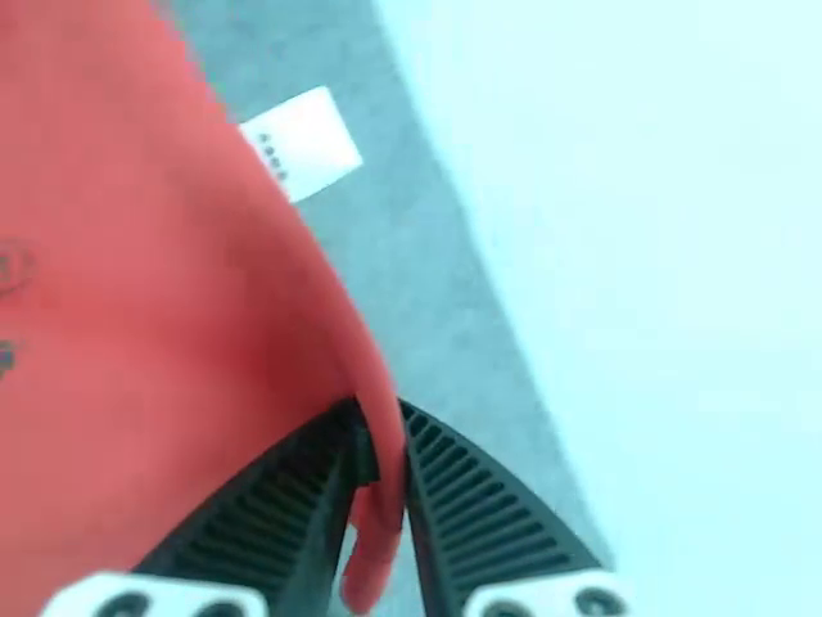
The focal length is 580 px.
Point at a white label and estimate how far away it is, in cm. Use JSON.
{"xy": [302, 144], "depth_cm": 28.1}
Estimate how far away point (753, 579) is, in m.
0.44
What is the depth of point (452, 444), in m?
0.11
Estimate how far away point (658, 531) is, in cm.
46.3
